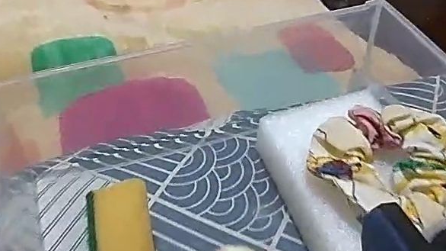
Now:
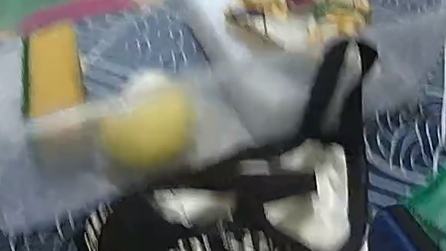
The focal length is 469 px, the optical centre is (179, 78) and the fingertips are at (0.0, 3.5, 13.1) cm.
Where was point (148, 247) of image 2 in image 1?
out of view
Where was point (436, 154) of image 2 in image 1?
out of view
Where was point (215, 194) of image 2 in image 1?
out of view
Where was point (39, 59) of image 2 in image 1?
[106, 221]
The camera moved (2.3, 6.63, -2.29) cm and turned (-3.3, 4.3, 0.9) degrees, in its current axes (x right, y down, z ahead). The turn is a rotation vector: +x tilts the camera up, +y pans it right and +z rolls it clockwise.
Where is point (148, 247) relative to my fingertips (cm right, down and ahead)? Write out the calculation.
In image 1: out of view, so can't triangulate
Estimated depth ≈ 12.9 cm
Right of the camera ≈ -0.9 cm
Down from the camera ≈ 4.9 cm
From the fingertips = (right, down, depth) − fingertips = (-0.9, 4.9, 12.9) − (0.0, 3.5, 13.1) = (-0.9, 1.4, -0.2) cm
Is that point where the fingertips would close? maybe
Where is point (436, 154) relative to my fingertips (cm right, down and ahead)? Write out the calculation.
In image 1: out of view, so can't triangulate
Estimated depth ≈ 24.0 cm
Right of the camera ≈ 14.9 cm
Down from the camera ≈ 4.4 cm
From the fingertips = (right, down, depth) − fingertips = (14.9, 4.4, 24.0) − (0.0, 3.5, 13.1) = (14.9, 0.9, 10.9) cm
Is that point where the fingertips would close? no
